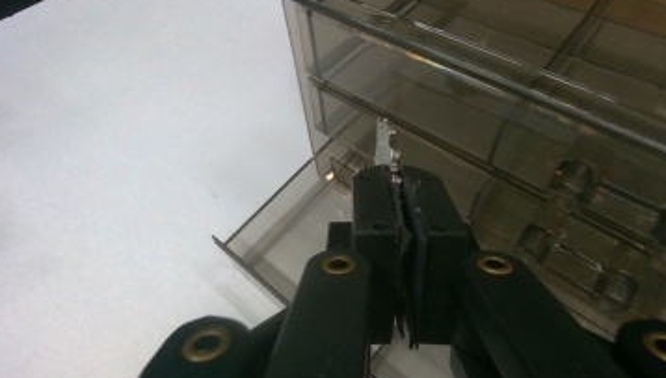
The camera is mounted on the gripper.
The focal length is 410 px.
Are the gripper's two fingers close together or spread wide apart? Close together
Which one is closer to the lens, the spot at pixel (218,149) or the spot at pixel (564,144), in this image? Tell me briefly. Looks like the spot at pixel (564,144).
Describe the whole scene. A black gripper with brass-coloured ringed holes comes up from the bottom of the view, with a small silvery piece at its fingertips. Behind it is a translucent, smoke-tinted plastic drawer unit, with one drawer pulled out. The surface to the left is plain and white.
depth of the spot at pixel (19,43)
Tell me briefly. Estimated at 32.3 cm.
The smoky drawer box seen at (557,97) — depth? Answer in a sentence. I'd say 9.7 cm.
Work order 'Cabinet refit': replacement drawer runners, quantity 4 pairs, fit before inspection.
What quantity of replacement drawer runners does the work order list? The work order lists 4 pairs of replacement drawer runners.
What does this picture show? A black robotic gripper is reaching toward a see-through, smoky plastic container on a white surface.
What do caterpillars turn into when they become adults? Caterpillars turn into butterflies or moths.
